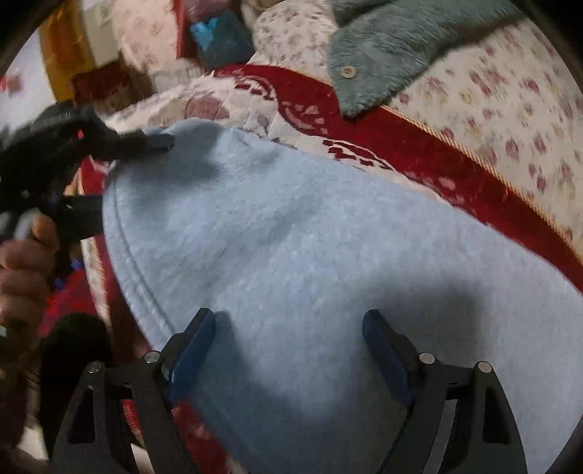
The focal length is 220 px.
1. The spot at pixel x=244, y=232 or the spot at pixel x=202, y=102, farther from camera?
the spot at pixel x=202, y=102
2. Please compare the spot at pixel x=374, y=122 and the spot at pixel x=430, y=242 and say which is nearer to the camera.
the spot at pixel x=430, y=242
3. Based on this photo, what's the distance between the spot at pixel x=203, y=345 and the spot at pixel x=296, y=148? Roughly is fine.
12 inches
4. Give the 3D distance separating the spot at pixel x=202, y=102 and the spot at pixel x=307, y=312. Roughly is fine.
16 inches
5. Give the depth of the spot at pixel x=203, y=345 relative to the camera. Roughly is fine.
4 inches
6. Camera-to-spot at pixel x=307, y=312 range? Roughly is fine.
5 inches
